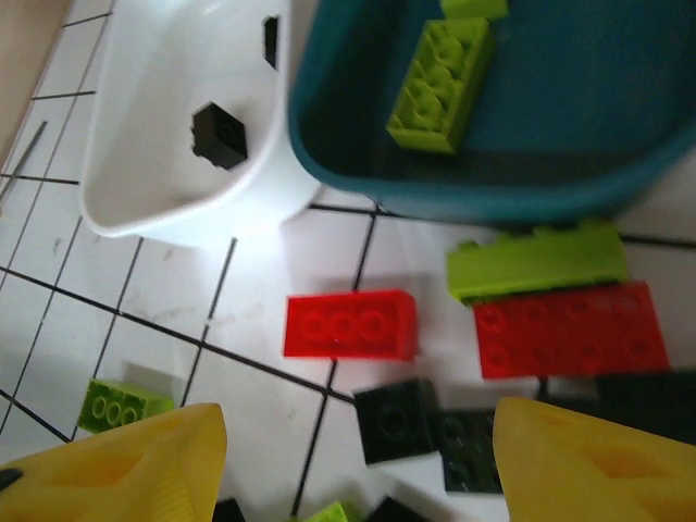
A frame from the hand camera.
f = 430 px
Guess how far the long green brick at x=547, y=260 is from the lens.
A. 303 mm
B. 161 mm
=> B.
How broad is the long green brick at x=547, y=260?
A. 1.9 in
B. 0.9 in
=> B.
